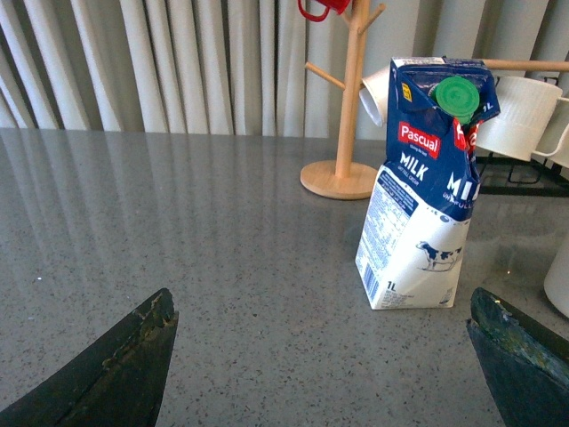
- If you walked around to the far side and faced the camera, would the small white cup at <512, 133> be on your left or right relative to the wooden mug tree at <340, 178>?
- left
- Which appears later when sweeping across the photo from right to left, the small white cup at <512, 133> or the wooden mug tree at <340, 178>?
- the wooden mug tree
- Does the small white cup at <512, 133> miss out on being the more distant of it and the green cap at <455, 93> from the lens?
- no
- Suppose scene points in front of the lens get negative z values. Which object's z is the maximum of the two, the small white cup at <512, 133> or the green cap at <455, 93>?
- the green cap
